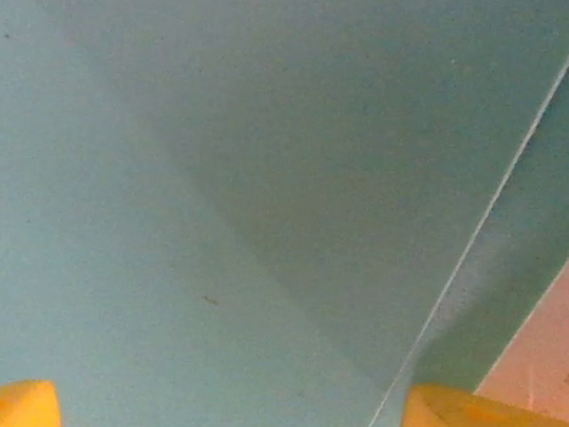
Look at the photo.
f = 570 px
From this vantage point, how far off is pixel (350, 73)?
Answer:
about 0.072 m
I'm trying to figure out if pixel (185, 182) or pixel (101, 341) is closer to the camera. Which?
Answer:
pixel (185, 182)
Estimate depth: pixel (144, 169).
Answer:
about 0.092 m
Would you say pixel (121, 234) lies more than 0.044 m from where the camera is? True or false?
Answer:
true
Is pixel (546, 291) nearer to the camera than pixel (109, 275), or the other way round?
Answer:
pixel (546, 291)
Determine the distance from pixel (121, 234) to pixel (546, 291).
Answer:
about 0.069 m
